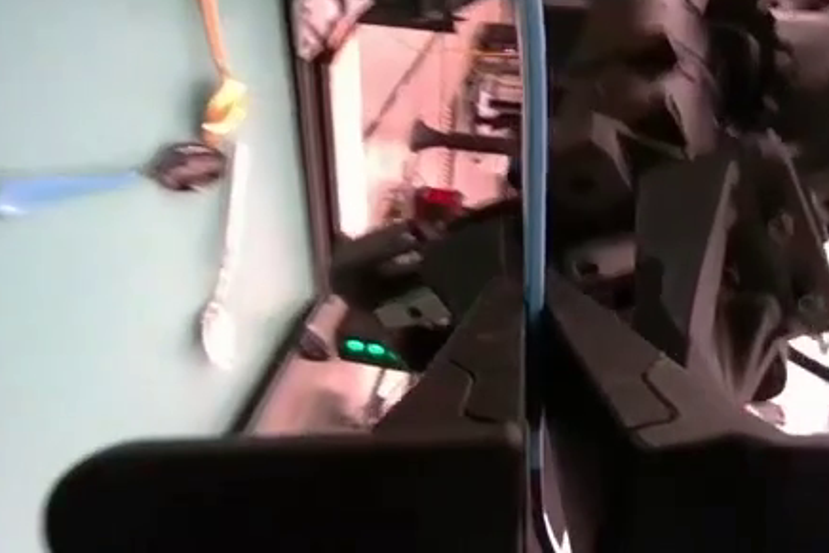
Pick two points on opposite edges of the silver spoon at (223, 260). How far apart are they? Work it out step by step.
Real span ~ 16.9 cm
Endpoints: (216, 367), (230, 158)
Span in pixels = sqrt((230 - 216)**2 + (367 - 158)**2) = 209 px
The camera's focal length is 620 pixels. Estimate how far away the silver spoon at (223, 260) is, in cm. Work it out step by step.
Depth = focal length * real span / span in pixels = 620 * 16.9 / 209 = 50.1 cm
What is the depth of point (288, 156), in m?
0.579
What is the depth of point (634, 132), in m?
0.187
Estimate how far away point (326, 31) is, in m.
0.548
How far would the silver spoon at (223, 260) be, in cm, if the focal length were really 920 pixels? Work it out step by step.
Depth = focal length * real span / span in pixels = 920 * 16.9 / 209 = 74.4 cm
